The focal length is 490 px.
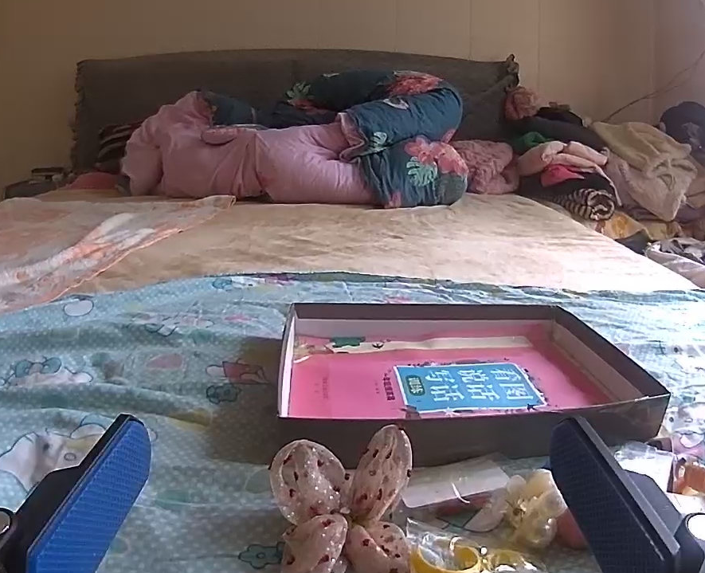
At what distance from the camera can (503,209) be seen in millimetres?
1494

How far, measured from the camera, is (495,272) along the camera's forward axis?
0.810m

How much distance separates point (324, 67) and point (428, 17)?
0.620 metres

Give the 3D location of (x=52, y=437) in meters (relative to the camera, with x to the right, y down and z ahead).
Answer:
(-0.221, 0.111, 0.301)

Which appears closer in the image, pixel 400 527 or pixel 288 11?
pixel 400 527

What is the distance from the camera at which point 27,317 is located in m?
0.490

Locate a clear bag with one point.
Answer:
(475,570)

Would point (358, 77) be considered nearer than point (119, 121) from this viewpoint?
Yes

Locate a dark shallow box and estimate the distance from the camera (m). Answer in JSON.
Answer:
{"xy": [627, 410], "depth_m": 0.315}

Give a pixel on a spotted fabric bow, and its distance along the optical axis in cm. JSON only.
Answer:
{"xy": [348, 518], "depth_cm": 24.9}

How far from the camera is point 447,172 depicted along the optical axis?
142.5 centimetres

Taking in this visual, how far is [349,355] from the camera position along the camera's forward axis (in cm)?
47.8

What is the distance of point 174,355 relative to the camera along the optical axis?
44.6 centimetres

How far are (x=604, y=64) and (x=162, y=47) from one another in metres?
2.376

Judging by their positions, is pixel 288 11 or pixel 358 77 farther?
pixel 288 11

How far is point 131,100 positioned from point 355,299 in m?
1.994

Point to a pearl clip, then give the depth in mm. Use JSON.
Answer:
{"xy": [535, 498], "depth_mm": 242}

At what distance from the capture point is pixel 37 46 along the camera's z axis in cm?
210.3

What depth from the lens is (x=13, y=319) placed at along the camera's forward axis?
0.480 meters

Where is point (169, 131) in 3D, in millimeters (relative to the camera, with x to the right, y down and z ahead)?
(-656, -556, 1616)

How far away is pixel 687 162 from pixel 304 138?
5.291 ft
